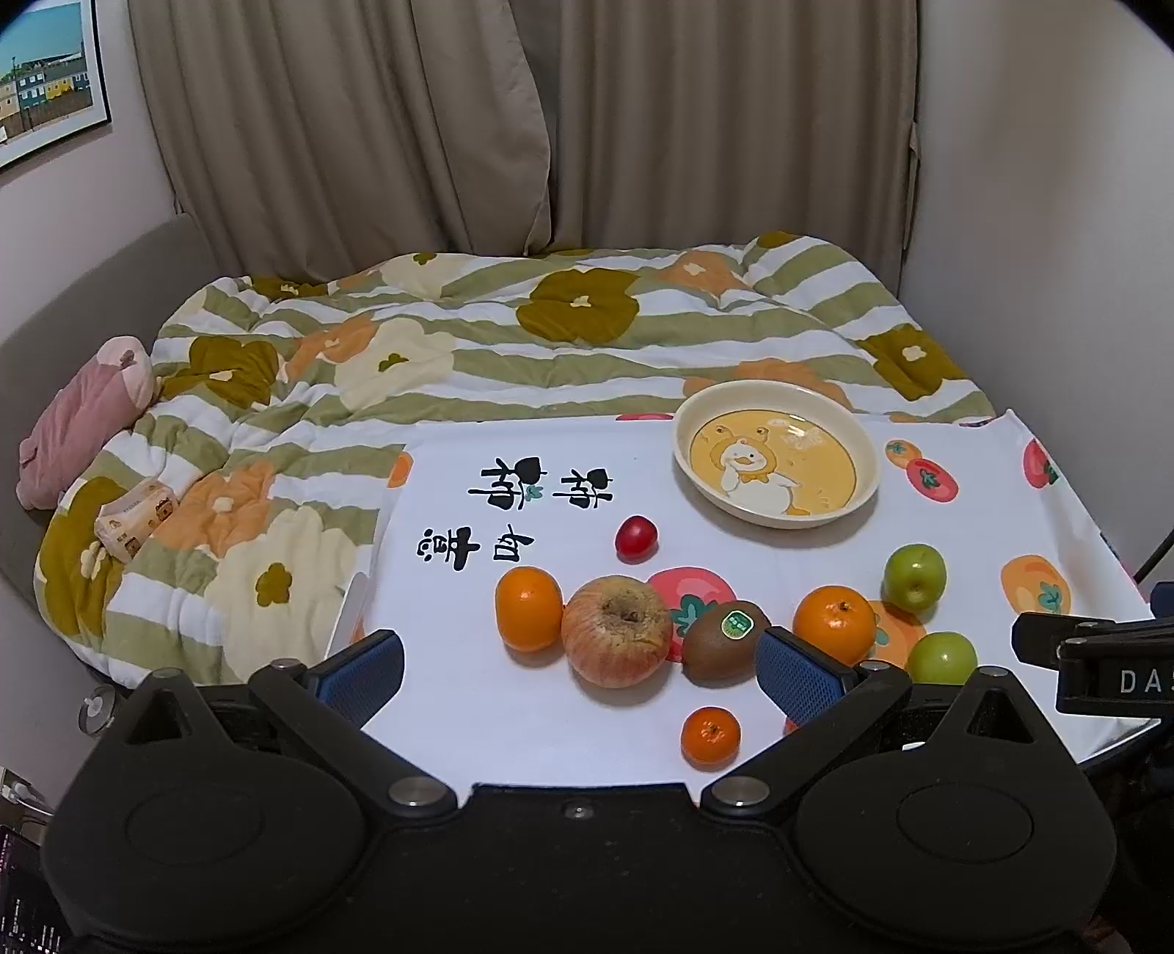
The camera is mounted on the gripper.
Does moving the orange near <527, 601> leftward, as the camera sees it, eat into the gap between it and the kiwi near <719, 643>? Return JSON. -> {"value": "no"}
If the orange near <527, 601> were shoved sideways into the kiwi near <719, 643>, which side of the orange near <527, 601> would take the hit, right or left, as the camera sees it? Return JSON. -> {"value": "right"}
